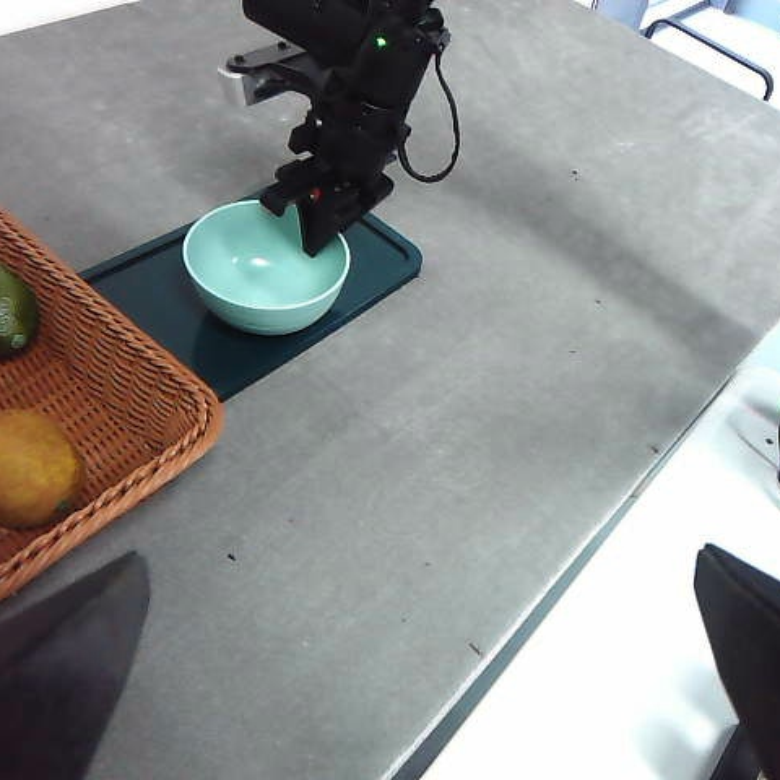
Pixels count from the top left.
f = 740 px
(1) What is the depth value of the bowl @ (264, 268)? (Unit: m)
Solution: 0.597 m
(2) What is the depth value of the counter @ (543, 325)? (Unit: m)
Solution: 0.631 m
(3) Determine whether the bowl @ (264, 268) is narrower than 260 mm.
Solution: yes
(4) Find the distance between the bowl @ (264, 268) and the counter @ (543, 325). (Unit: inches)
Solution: 9.4 in
